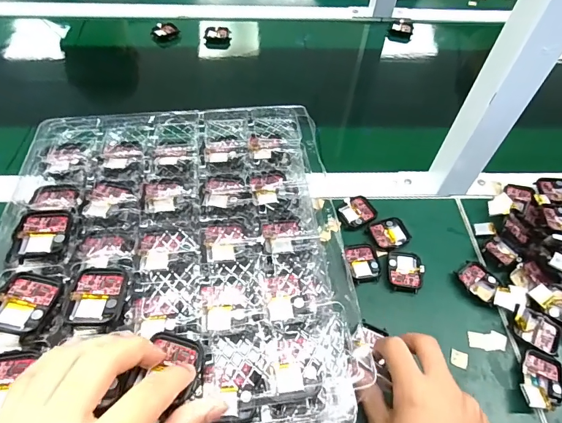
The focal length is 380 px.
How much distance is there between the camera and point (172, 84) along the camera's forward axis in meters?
1.198

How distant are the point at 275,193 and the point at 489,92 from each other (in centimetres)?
23.2

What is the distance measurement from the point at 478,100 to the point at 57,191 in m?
0.414

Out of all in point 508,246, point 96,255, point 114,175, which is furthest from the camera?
point 508,246

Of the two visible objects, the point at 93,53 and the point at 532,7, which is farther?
the point at 93,53

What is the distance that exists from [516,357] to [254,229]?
28.9 cm

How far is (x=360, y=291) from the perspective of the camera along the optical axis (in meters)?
0.406

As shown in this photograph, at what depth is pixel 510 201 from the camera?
467mm

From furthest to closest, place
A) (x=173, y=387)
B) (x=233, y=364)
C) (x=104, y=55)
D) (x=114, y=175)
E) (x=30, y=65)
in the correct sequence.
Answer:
(x=104, y=55) > (x=30, y=65) > (x=114, y=175) > (x=233, y=364) > (x=173, y=387)

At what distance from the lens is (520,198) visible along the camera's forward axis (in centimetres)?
47.4

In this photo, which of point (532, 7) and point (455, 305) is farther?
point (455, 305)

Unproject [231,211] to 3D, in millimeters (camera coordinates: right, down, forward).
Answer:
(-42, 0, 326)

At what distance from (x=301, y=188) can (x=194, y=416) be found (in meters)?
0.204

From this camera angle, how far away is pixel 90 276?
0.277m

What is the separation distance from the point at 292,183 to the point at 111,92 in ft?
3.262

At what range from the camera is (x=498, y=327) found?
391 mm

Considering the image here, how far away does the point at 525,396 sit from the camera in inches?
13.40

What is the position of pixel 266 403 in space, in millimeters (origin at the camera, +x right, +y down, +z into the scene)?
(-10, 124, 245)

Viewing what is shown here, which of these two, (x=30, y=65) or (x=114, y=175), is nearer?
(x=114, y=175)

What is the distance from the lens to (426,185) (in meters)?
0.486

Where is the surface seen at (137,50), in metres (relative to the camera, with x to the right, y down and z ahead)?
(-0.427, -0.479, 1.125)

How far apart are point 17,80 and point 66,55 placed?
148 millimetres

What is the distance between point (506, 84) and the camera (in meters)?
0.352
